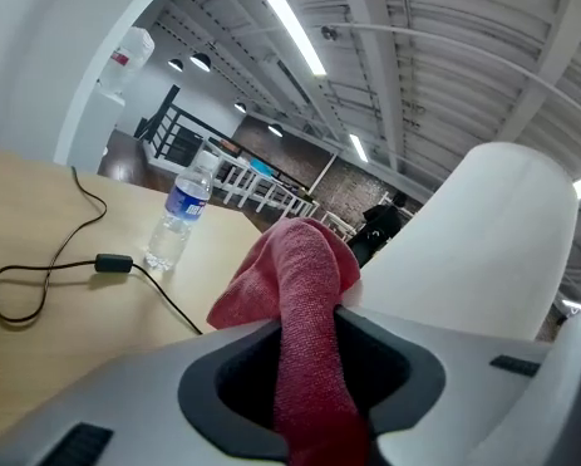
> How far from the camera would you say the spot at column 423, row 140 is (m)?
Approximately 2.8m.
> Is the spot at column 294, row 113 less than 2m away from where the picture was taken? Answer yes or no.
no
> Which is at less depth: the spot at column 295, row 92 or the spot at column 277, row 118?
I'd say the spot at column 295, row 92.
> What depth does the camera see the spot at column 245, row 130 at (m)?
The spot at column 245, row 130 sits about 5.1m away.
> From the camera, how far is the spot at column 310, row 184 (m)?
Its depth is about 5.0m.
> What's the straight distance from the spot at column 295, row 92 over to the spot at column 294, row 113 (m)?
Around 0.8m, point to point.
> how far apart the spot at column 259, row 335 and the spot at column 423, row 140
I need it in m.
It comes to 4.1m.
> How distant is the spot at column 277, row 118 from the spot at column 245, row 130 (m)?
Approximately 1.0m.
